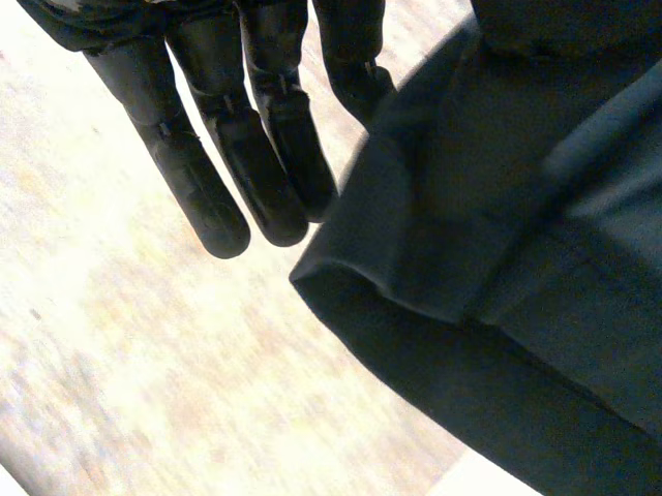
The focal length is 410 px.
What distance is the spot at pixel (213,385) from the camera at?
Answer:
~46.2 centimetres
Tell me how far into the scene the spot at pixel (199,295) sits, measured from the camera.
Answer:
~47.2 centimetres
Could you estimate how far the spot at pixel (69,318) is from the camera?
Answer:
~46.3 centimetres
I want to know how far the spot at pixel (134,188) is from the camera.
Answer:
~48.2 centimetres
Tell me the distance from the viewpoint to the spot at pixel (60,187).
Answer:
~47.7 centimetres
